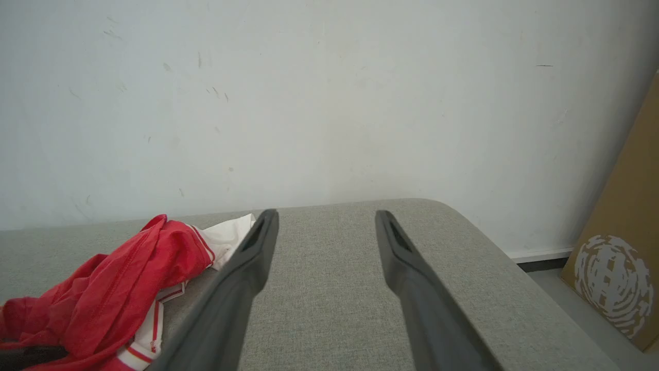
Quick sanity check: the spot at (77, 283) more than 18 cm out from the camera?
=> yes
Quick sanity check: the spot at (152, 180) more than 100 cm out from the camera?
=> no
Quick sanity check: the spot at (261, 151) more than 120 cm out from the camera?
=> no
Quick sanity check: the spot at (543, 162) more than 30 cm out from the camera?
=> yes
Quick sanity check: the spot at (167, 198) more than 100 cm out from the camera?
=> no
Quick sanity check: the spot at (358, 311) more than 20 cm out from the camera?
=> yes
